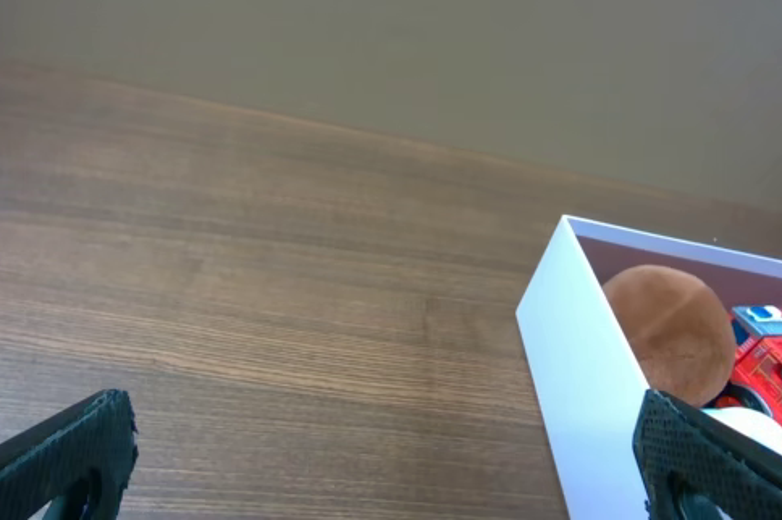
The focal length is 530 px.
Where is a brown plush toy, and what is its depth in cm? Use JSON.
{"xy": [671, 315], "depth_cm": 31.5}
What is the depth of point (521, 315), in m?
0.39
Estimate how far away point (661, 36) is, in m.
0.57
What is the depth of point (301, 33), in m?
0.56
